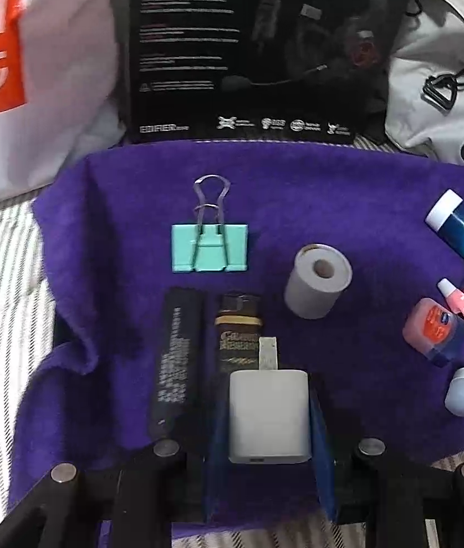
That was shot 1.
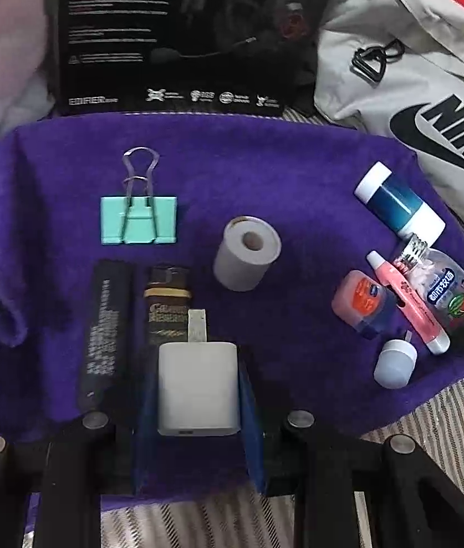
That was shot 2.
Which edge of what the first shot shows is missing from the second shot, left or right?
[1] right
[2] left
2
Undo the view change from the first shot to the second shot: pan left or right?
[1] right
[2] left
2
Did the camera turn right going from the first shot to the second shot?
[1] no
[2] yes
2
